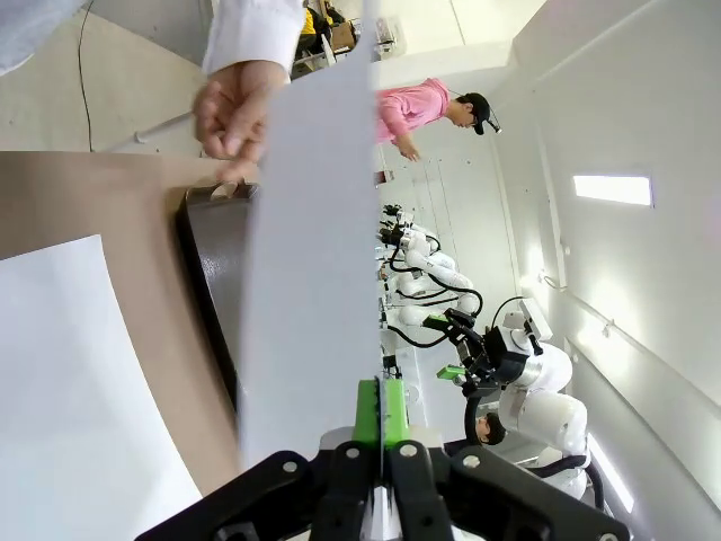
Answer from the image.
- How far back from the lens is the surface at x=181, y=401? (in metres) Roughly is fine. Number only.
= 0.37
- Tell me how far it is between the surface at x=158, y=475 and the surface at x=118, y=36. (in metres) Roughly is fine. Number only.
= 2.15
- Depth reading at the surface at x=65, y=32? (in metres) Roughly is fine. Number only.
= 1.18
